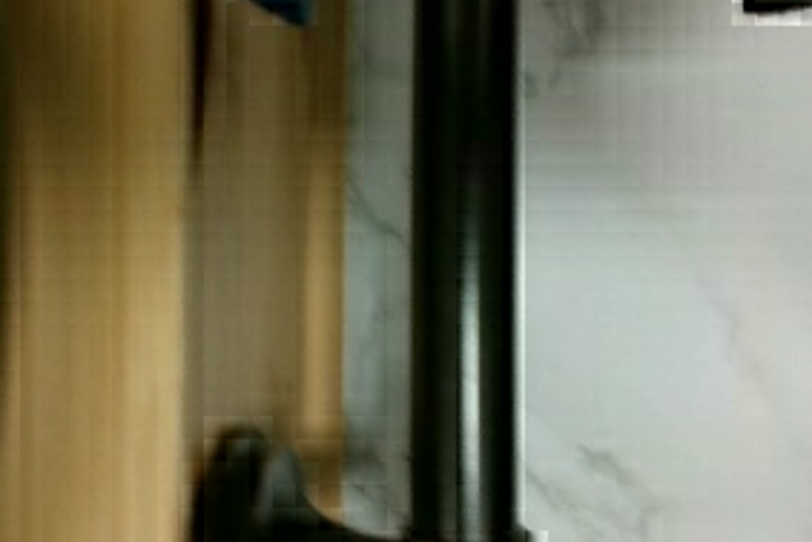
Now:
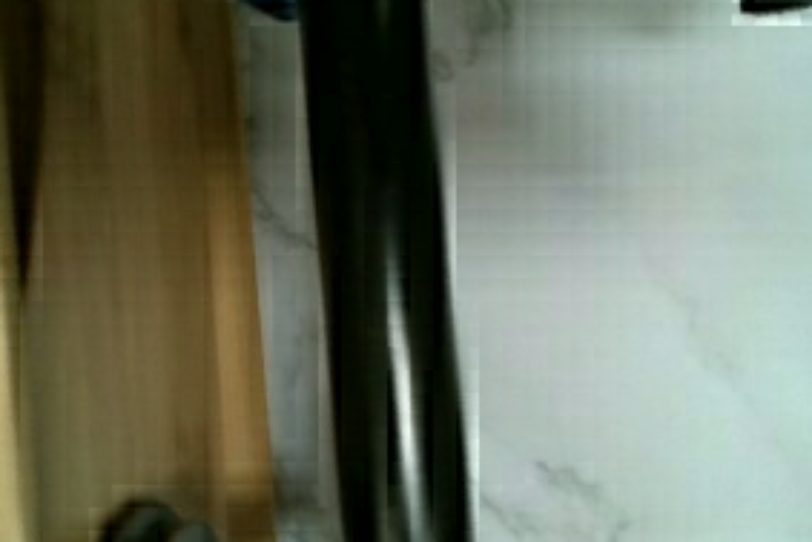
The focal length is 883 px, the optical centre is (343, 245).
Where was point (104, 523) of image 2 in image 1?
[221, 434]
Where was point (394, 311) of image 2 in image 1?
[468, 288]
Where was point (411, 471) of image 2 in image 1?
[472, 422]
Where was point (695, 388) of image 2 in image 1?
[729, 393]
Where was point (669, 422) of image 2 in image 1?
[703, 421]
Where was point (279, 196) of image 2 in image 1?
[369, 188]
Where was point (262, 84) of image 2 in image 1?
[363, 88]
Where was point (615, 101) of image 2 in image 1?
[680, 129]
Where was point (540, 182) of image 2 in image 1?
[605, 195]
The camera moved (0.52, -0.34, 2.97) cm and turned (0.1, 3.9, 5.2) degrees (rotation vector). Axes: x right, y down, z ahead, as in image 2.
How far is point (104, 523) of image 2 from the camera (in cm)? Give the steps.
Match in image 1: (221, 434)
Lens distortion: small
Corrected for the turn = (221, 434) rotated by (-0.1, -3.9, -5.2) degrees = (177, 451)
Parallax in x = 177 − 104 = 73 px
Pixels from centre = 177 − 343 = -166 px
Depth = (focal length × move right − pixels from centre × move ahead) / parallax = (883 × 0.52 − (-166) × 2.97) / 73 = (459.16 − (-493.02)) / 73 = 952.18 / 73 = 13.0 cm
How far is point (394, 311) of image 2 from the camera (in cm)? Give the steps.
Match in image 1: (468, 288)
Lens distortion: small
Corrected for the turn = (468, 288) rotated by (-0.1, -3.9, -5.2) degrees = (411, 281)
Parallax in y = 281 − 311 = -30 px
Pixels from centre = 281 − 245 = 36 px
Depth = (focal length × move down − pixels from centre × move ahead) / parallax = (883 × (-0.34) − 36 × 2.97) / (-30) = (-300.22 − 106.92) / (-30) = -407.14 / (-30) = 13.6 cm
